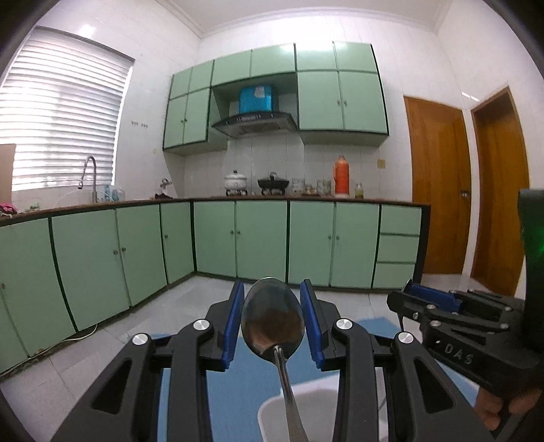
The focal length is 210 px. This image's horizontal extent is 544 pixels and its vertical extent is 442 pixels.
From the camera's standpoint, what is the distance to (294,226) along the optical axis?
164.5 centimetres

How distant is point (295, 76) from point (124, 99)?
1679mm

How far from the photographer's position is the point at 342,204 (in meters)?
1.51

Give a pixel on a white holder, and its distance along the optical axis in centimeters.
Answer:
(268, 406), 11.9 centimeters

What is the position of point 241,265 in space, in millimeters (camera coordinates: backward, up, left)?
(-1836, -301, 273)

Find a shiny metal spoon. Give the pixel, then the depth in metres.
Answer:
(272, 320), 0.101 metres

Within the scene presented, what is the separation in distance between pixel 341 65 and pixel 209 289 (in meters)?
2.35

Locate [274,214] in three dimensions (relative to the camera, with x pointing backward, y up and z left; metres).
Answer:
(-1.674, 0.144, -0.014)

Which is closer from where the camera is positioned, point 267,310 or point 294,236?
point 267,310

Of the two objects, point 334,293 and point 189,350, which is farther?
point 334,293

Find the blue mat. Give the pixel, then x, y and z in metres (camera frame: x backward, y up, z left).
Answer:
(244, 374), at (-0.270, -0.223, 0.043)

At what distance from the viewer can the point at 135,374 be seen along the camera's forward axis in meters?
0.04

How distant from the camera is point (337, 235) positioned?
1.56 m

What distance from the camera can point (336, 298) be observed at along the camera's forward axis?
1.53m

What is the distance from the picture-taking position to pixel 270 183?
1.82 meters

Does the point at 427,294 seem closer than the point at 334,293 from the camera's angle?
Yes

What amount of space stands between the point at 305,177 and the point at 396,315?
1.54 m

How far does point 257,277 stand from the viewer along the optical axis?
1.82 metres

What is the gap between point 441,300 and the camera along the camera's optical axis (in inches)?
5.15

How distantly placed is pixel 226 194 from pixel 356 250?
4.306 feet
